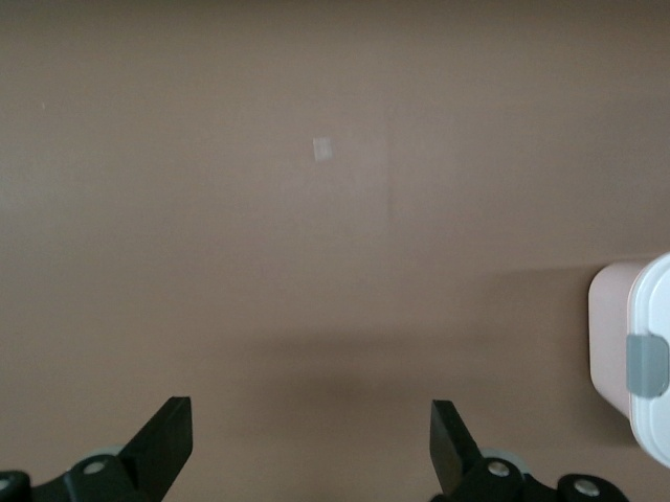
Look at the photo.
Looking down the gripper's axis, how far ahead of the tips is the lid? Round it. 25 centimetres.
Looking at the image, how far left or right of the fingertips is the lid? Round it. Right 33 centimetres.
